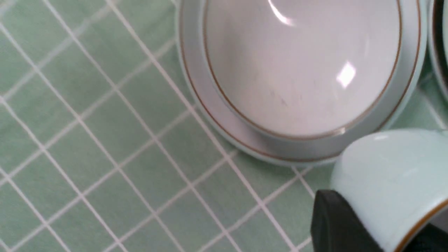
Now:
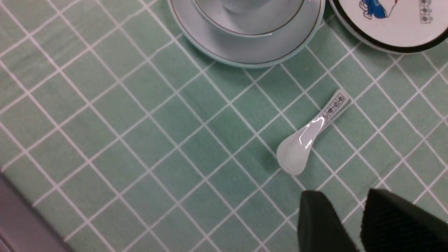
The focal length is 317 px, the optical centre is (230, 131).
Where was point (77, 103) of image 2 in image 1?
[65, 194]
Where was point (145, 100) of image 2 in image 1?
[151, 195]
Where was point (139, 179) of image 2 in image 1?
out of view
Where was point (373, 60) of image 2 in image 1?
out of view
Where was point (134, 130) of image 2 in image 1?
[135, 232]
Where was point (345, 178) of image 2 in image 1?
out of view
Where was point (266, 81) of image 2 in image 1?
[316, 176]
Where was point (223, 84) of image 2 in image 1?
[255, 177]
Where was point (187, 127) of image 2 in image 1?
[203, 232]
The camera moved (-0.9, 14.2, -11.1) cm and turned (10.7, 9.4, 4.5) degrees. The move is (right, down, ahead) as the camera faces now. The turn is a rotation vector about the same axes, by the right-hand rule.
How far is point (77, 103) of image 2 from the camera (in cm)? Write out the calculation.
In image 1: (65, 194)
Lens distortion: small
With the camera's turn undone = (65, 194) rotated by (-10.7, -9.4, -4.5) degrees = (-13, 288)
Disparity in y = 288 - 103 = 185 px
Pixels from centre = 288 - 131 = 157 px
Depth = (focal length × move down - pixels from centre × move ahead) / disparity = (317 × 14.2 - 157 × (-11.1)) / 185 = (4501.4 - (-1742.7)) / 185 = 6244.1 / 185 = 33.8 cm
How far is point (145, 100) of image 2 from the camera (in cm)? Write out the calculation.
In image 1: (151, 195)
Lens distortion: small
With the camera's turn undone = (151, 195) rotated by (-10.7, -9.4, -4.5) degrees = (94, 275)
Disparity in y = 275 - 100 = 175 px
Pixels from centre = 275 - 131 = 144 px
Depth = (focal length × move down - pixels from centre × move ahead) / disparity = (317 × 14.2 - 144 × (-11.1)) / 175 = (4501.4 - (-1598.4)) / 175 = 6099.8 / 175 = 34.9 cm
